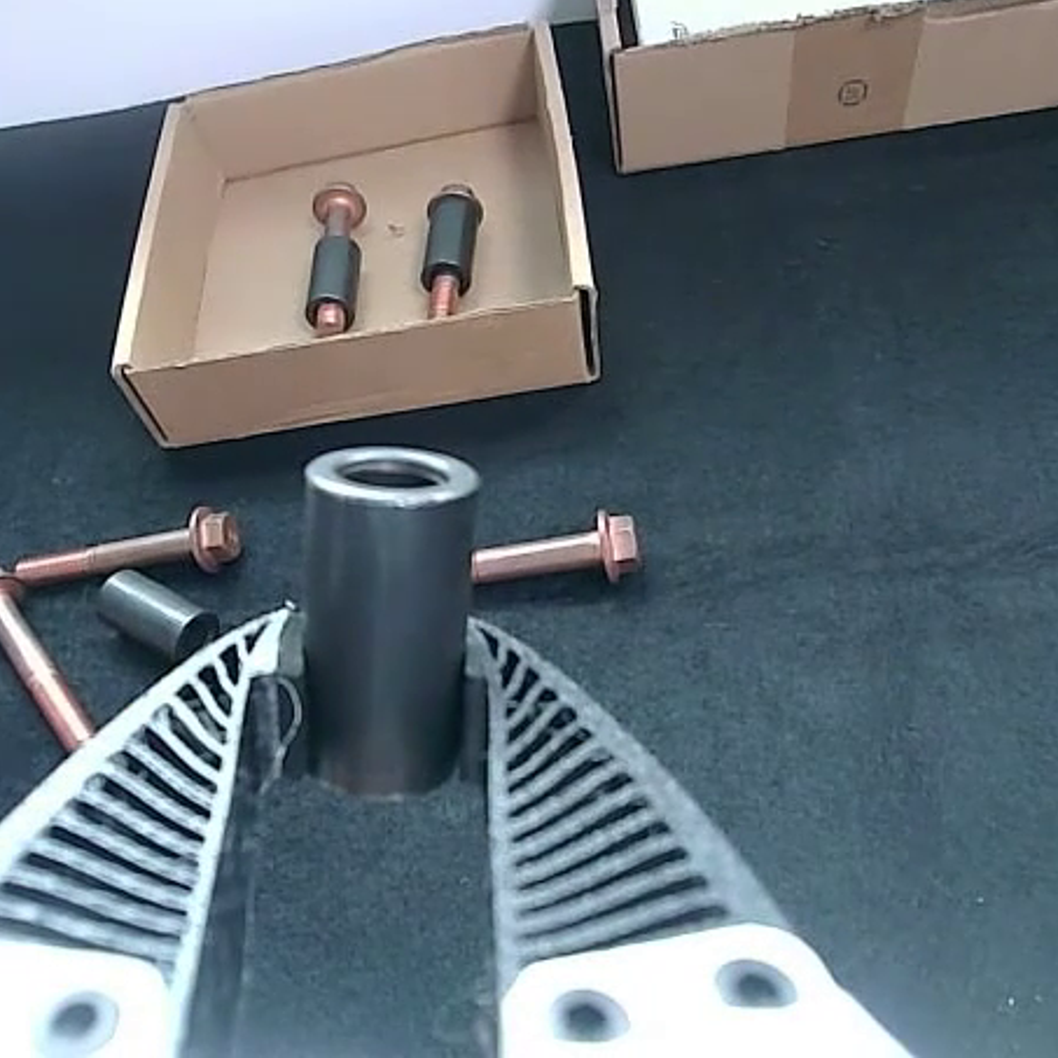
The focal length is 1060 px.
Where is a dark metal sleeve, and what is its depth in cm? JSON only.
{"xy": [391, 601], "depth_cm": 11.9}
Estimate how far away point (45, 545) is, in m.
0.36
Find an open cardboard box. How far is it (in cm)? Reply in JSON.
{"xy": [173, 241], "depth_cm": 39.5}
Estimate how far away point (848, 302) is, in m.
0.35
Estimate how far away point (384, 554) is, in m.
0.12
